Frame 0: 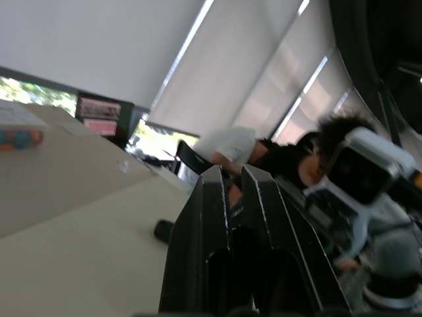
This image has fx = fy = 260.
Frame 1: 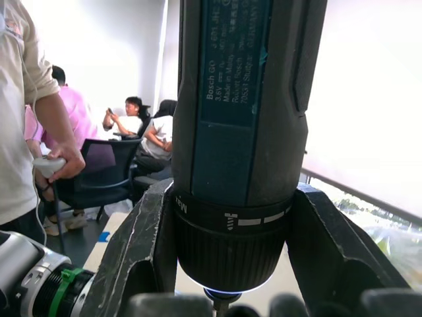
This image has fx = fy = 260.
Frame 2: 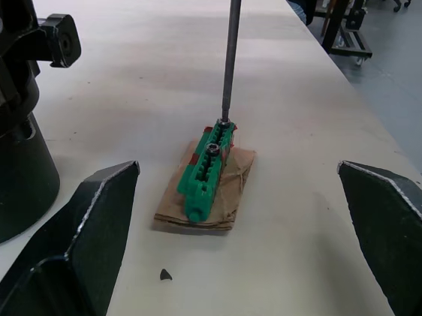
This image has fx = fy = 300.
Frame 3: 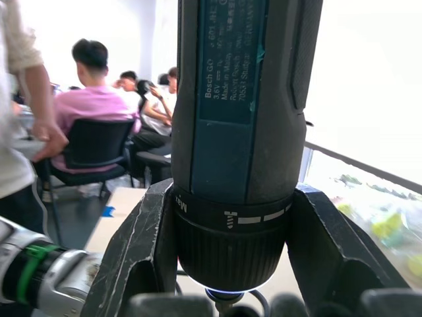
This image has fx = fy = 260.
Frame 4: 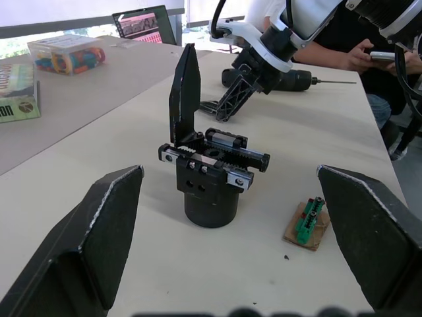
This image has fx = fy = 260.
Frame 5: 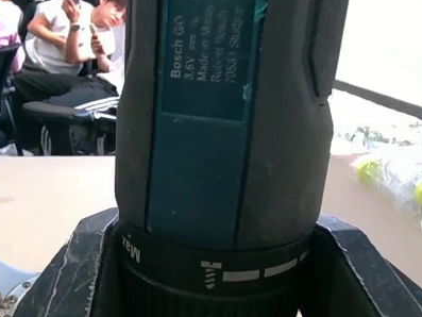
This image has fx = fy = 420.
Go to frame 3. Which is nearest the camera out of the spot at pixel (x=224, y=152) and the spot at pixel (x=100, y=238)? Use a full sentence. Between the spot at pixel (x=224, y=152) and the spot at pixel (x=100, y=238), the one more in the foreground is the spot at pixel (x=224, y=152).
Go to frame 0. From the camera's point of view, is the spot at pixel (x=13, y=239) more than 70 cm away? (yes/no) no
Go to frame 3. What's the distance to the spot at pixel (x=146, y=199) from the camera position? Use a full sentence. The distance between the lens and the spot at pixel (x=146, y=199) is 7.7 cm.
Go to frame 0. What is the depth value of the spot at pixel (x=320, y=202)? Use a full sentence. In camera coordinates, the spot at pixel (x=320, y=202) has a depth of 20.4 cm.
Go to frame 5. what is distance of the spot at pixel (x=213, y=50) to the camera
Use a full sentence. The spot at pixel (x=213, y=50) is at a depth of 6.1 cm.
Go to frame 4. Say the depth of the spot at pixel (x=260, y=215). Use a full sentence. The camera is separated from the spot at pixel (x=260, y=215) by 24.4 cm.
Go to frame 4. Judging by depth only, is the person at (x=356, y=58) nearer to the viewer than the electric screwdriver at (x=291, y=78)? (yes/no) no
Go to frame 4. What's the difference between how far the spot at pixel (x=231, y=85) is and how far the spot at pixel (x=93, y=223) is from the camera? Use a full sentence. Behind the spot at pixel (x=93, y=223), at a greater camera distance, sits the spot at pixel (x=231, y=85), by 29.6 cm.
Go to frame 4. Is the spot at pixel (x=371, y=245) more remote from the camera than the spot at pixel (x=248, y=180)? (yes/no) no
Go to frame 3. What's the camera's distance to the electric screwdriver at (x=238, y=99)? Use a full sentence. From the look of it, the electric screwdriver at (x=238, y=99) is 6.1 cm from the camera.
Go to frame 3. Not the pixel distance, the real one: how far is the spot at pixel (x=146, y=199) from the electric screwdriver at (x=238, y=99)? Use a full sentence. The distance from the spot at pixel (x=146, y=199) to the electric screwdriver at (x=238, y=99) is 4.0 cm.
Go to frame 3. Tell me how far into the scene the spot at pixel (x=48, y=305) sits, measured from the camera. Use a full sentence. The spot at pixel (x=48, y=305) has a depth from the camera of 22.7 cm.
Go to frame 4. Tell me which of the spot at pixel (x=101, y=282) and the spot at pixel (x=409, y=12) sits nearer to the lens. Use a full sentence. From the camera's viewpoint, the closer of the spot at pixel (x=101, y=282) and the spot at pixel (x=409, y=12) is the spot at pixel (x=101, y=282).
